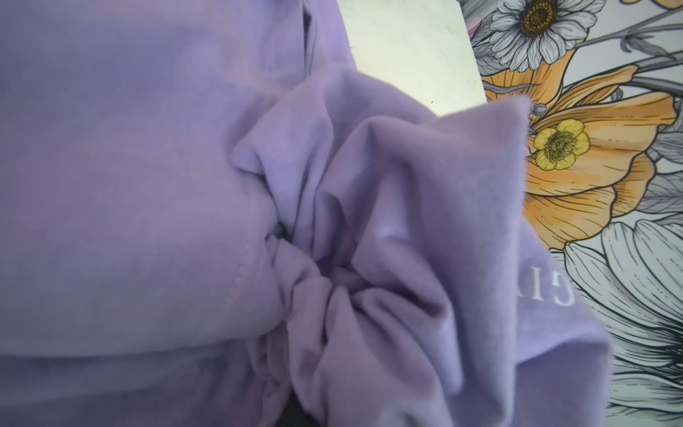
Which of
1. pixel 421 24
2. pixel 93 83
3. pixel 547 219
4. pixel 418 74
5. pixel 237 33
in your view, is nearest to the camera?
pixel 93 83

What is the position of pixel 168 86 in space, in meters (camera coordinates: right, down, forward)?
(-0.049, -0.033, 0.071)

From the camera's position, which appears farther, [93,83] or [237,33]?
[237,33]

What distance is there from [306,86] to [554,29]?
429 millimetres

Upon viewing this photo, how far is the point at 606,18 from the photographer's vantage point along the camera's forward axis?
28.4 cm

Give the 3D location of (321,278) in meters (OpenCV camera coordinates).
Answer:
(-0.004, 0.022, 0.079)

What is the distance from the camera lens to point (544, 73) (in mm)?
335

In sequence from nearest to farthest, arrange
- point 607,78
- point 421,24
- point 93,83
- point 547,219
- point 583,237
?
point 93,83
point 421,24
point 607,78
point 583,237
point 547,219

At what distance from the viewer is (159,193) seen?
63mm

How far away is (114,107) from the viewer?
6.2 cm

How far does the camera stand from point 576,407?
0.228 feet

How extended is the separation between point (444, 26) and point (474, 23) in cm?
15.7

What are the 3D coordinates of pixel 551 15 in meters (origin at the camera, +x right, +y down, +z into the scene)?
(0.295, -0.238, 0.321)

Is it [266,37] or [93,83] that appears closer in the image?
[93,83]

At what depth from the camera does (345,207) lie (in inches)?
3.30

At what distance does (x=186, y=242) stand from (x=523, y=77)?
0.471 metres

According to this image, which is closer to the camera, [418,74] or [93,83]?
[93,83]

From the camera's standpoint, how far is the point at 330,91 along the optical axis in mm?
89

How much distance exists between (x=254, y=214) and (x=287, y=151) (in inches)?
0.85

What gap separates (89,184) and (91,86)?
2.4cm

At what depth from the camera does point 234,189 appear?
2.95 inches

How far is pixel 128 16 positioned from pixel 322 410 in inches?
4.45

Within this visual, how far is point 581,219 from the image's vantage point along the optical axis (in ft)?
1.065
